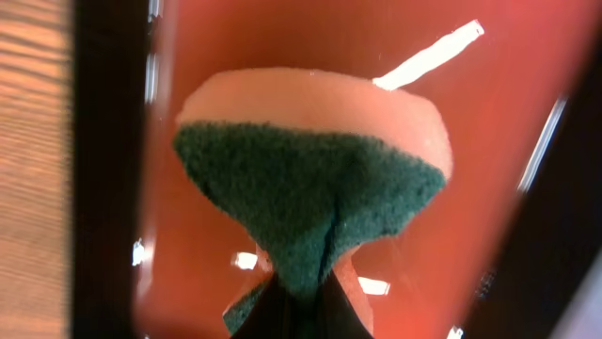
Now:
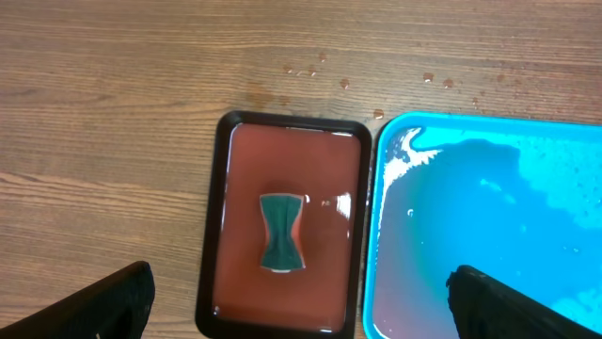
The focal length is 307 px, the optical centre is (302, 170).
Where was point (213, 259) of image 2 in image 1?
[131, 225]
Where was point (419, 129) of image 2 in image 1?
out of view
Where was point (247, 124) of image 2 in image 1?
out of view
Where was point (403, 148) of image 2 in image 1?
out of view
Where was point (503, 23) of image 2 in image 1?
out of view
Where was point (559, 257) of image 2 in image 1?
out of view
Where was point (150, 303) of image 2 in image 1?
on the gripper
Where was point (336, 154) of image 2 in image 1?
out of view
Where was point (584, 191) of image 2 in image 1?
out of view
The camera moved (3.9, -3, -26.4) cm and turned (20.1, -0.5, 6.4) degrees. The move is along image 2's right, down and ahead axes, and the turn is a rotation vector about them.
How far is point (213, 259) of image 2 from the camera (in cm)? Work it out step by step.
Match in image 1: (131, 225)
Lens distortion: small
Without the rotation = (131, 225) rotated by (-20.1, 0.5, -6.4) degrees = (124, 371)
Shift in y = 371 - 259 = 112 px
Pixels from centre = 371 - 170 = 201 px
Depth = (focal length * move down - pixels from centre * move ahead) / shift = (307 * (-3) - 201 * (-26.4)) / 112 = (-921 - (-5306.4)) / 112 = 4385.4 / 112 = 39.2 cm
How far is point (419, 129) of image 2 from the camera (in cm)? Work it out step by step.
Match in image 1: out of view, so can't triangulate
Depth by eye ≈ 39.3 cm
